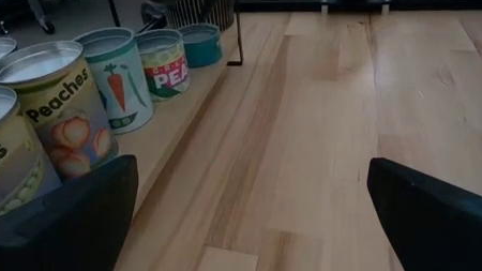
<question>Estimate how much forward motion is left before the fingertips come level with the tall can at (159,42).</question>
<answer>0.294 m.</answer>
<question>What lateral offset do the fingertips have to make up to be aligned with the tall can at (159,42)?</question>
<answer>Left by 0.089 m.</answer>
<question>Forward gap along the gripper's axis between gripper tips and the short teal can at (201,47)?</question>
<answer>0.333 m.</answer>
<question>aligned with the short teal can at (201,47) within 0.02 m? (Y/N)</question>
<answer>N.</answer>
